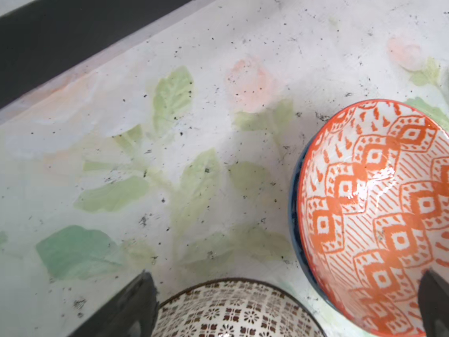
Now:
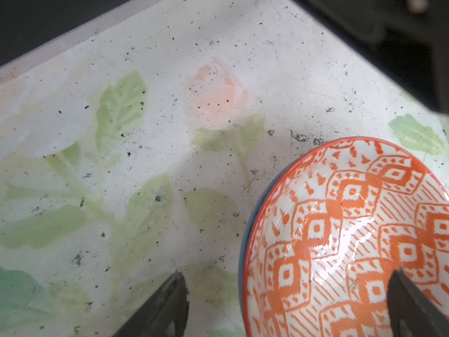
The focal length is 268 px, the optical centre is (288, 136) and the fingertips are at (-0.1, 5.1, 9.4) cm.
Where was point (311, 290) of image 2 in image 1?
[344, 240]
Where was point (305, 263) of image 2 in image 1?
[338, 217]
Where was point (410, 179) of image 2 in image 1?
[424, 137]
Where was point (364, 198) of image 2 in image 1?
[385, 161]
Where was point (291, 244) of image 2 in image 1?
[325, 200]
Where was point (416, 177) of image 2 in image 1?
[430, 134]
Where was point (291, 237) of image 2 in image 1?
[325, 193]
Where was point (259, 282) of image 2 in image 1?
[303, 226]
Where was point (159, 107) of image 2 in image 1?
[204, 95]
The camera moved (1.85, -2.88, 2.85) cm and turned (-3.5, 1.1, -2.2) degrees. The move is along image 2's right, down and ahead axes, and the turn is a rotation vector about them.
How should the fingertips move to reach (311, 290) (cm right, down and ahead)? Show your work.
In image 1: (344, 240)
Lens distortion: small
Corrected for the turn = (344, 240) rotated by (3.5, -1.1, 2.2) degrees = (334, 223)
Parallax in y = 223 - 290 = -67 px
Pixels from centre = 223 - 136 = 87 px
Depth = (focal length × move down - pixels from centre × move ahead) / parallax = (268 × (-2.88) - 87 × 2.85) / (-67) = (-771.84 - 247.95) / (-67) = -1019.79 / (-67) = 15.2 cm
Right of the camera ≈ 1.3 cm
Down from the camera ≈ 8.2 cm
From the fingertips = (right, down, depth) - fingertips = (1.3, 8.2, 15.2) - (-0.1, 5.1, 9.4) = (1.4, 3.1, 5.8) cm
Would the fingertips close on that exact spot? no
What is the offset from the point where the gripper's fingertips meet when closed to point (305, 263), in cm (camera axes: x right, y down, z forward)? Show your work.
In image 1: (338, 217)
Lens distortion: small
Corrected for the turn = (338, 217) rotated by (3.5, -1.1, 2.2) degrees = (329, 201)
Parallax in y = 201 - 263 = -62 px
Pixels from centre = 201 - 136 = 65 px
Depth = (focal length × move down - pixels from centre × move ahead) / parallax = (268 × (-2.88) - 65 × 2.85) / (-62) = (-771.84 - 185.25) / (-62) = -957.09 / (-62) = 15.4 cm
Right of the camera ≈ 1.0 cm
Down from the camera ≈ 6.8 cm
From the fingertips = (right, down, depth) - fingertips = (1.0, 6.8, 15.4) - (-0.1, 5.1, 9.4) = (1.1, 1.7, 6.0) cm
Would the fingertips close on that exact spot? no
